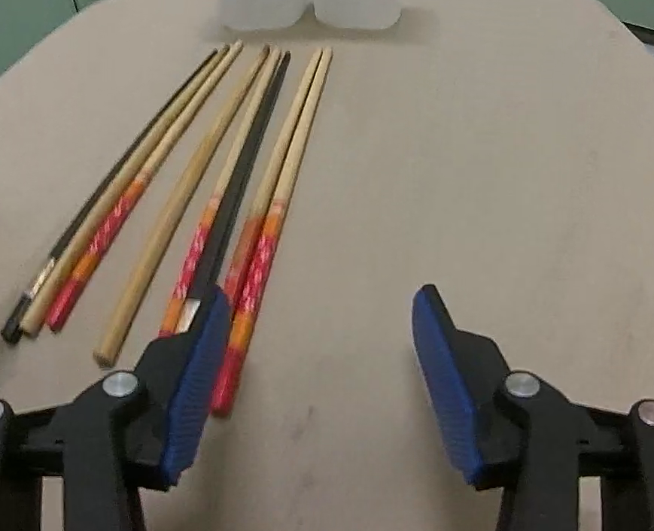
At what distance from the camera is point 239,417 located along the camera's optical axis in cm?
13.3

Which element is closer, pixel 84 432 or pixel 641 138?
pixel 84 432

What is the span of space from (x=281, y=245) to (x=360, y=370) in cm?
6.0

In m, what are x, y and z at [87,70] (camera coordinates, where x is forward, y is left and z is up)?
(0.306, 0.191, 0.147)

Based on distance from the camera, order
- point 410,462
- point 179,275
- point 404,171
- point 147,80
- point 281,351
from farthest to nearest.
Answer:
1. point 147,80
2. point 404,171
3. point 179,275
4. point 281,351
5. point 410,462

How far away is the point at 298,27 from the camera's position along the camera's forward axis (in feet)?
1.025

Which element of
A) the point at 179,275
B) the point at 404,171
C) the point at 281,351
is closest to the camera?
the point at 281,351

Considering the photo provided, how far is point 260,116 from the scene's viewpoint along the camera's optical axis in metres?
0.231

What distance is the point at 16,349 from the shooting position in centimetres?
14.9

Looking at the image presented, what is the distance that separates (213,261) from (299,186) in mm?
54

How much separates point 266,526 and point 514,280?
0.374ft

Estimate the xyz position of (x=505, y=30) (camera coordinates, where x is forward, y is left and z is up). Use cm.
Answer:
(28.8, -13.3, 16.7)

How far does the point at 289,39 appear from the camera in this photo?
0.298m

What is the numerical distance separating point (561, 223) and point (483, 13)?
0.759ft

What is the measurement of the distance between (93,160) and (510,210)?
0.210m

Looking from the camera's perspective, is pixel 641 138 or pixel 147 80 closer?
pixel 641 138

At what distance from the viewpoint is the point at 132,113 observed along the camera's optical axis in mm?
251

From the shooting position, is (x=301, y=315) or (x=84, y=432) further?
(x=301, y=315)

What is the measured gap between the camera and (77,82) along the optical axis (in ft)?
0.968

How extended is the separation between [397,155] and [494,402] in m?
0.147

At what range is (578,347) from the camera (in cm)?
13.5

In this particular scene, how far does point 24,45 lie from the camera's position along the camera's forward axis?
45.83 inches

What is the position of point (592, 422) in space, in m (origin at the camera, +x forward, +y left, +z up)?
(0.074, -0.050, -0.032)
